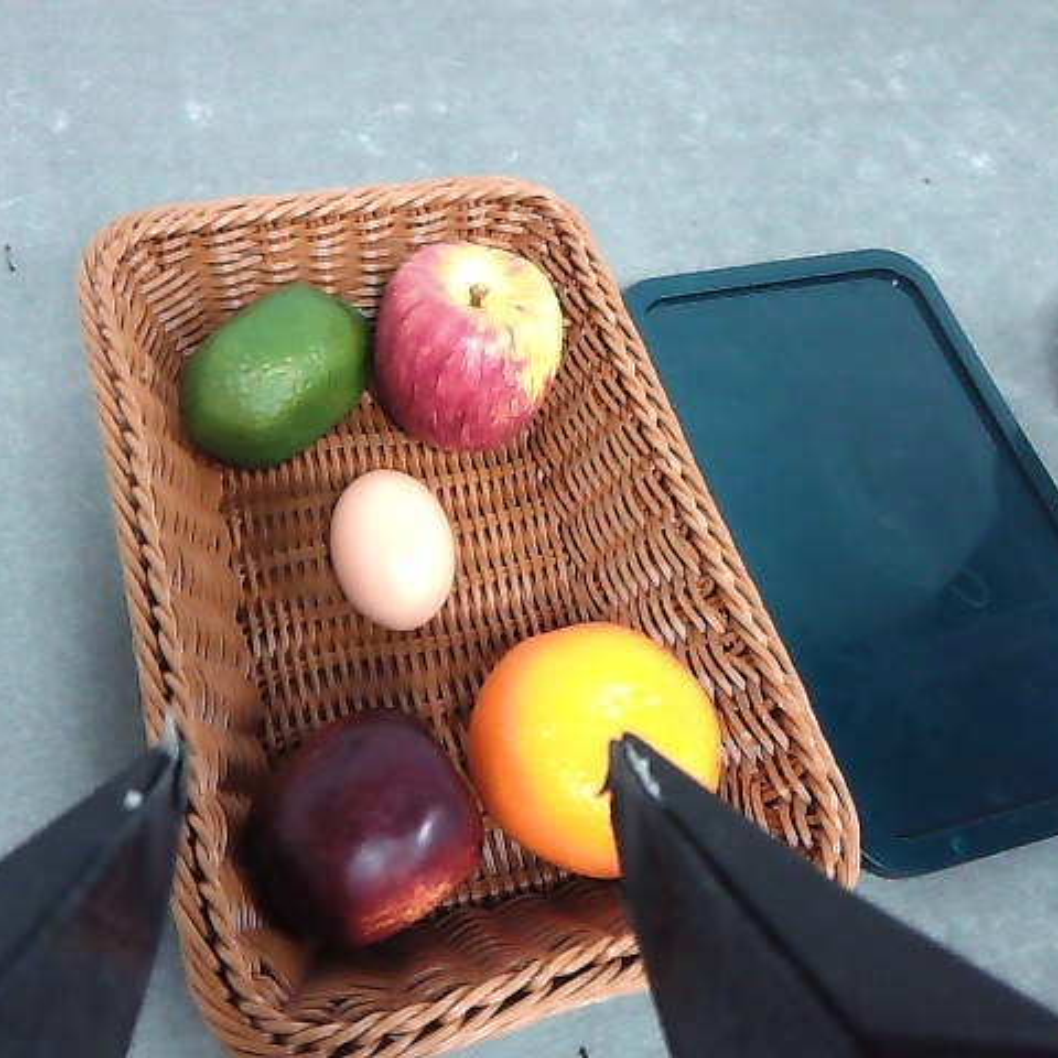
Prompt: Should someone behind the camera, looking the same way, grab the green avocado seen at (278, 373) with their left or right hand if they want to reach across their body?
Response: right

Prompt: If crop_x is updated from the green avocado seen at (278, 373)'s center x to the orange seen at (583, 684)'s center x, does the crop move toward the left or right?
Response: right

